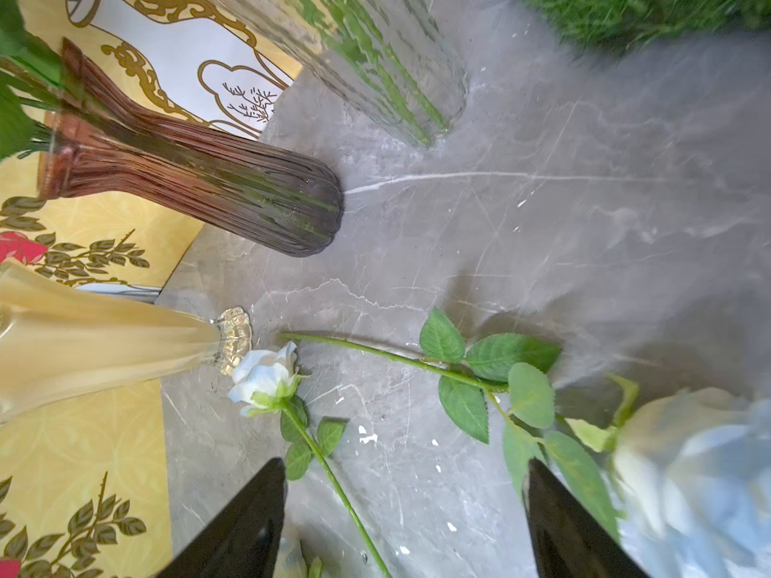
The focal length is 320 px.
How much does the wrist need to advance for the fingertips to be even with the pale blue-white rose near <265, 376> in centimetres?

20.2 centimetres ahead.

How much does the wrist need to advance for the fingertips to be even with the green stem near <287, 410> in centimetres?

20.0 centimetres ahead.

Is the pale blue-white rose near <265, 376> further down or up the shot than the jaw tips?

The pale blue-white rose near <265, 376> is further up in the shot.

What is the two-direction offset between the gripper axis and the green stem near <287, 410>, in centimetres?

Go 12.4 centimetres left and 18.0 centimetres down.

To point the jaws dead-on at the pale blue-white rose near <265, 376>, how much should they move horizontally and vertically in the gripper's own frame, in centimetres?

You'd move 14.2 centimetres left and 13.8 centimetres down.

